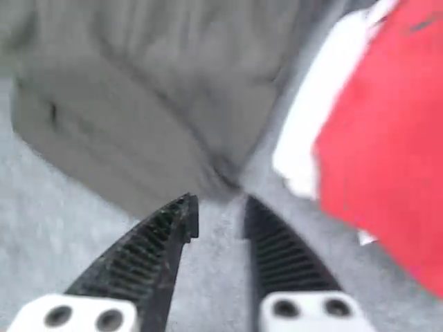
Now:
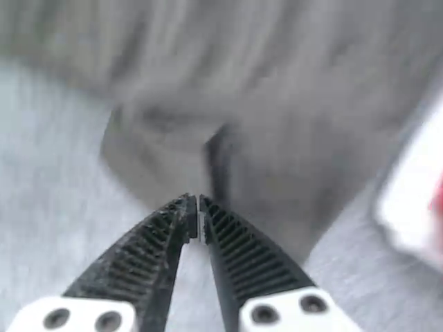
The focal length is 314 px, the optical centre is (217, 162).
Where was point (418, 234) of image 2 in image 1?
[303, 178]
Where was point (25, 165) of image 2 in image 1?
out of view
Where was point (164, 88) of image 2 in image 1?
[63, 61]
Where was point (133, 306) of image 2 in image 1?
on the gripper
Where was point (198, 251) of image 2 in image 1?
[119, 212]
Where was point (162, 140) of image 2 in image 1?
[69, 111]
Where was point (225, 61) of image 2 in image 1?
[117, 31]
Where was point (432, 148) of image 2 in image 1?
[311, 100]
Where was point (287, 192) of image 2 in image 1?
[194, 152]
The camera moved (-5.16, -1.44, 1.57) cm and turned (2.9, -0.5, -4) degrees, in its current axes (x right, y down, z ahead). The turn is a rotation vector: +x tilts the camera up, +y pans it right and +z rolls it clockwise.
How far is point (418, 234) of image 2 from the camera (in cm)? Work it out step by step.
Match in image 1: (303, 178)
Lens distortion: small
Without the rotation = (303, 178) rotated by (-2.9, 0.5, 4) degrees = (304, 200)
Parallax in x = 304 − 418 = -114 px
Pixels from centre = 304 − 217 = 87 px
Depth = (focal length × move right − pixels from centre × move ahead) / parallax = (314 × (-5.16) − 87 × 1.57) / (-114) = (-1620.24 − 136.59) / (-114) = -1756.83 / (-114) = 15.4 cm
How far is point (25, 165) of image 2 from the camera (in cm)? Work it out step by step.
Match in image 1: out of view, so can't triangulate
Estimated depth ≈ 16.8 cm
